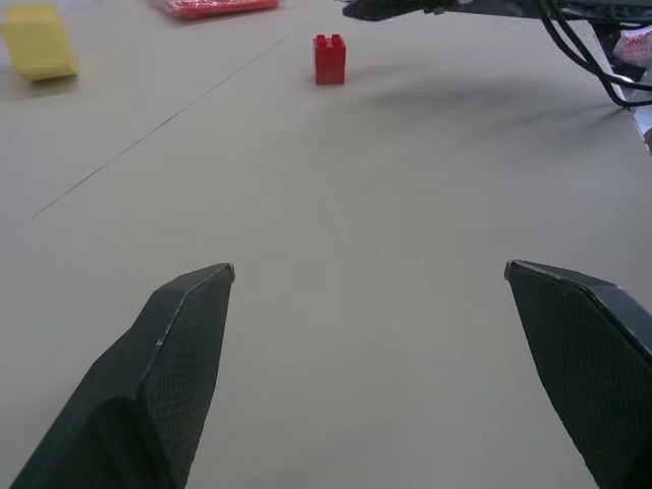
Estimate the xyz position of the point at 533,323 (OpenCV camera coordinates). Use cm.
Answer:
(4.7, 1.7, 9.0)

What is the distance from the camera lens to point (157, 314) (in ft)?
0.225

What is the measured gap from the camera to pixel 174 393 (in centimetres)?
6.4

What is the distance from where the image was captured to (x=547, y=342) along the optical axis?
0.273ft

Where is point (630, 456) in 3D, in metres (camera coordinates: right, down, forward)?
(0.047, 0.033, 0.061)

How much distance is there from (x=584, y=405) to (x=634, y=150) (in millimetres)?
361

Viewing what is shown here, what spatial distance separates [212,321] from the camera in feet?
0.275

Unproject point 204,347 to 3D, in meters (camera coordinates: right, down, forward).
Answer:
(-0.023, 0.020, 0.078)

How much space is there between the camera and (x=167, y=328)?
0.065 meters

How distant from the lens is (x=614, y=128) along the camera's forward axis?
1.196 ft

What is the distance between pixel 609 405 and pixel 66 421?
83 mm

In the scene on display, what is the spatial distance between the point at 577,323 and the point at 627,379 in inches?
0.53

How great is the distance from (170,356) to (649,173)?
379 mm

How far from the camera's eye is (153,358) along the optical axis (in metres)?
0.060

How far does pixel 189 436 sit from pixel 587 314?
73mm

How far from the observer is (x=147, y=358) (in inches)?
2.36

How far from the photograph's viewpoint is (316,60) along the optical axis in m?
0.411
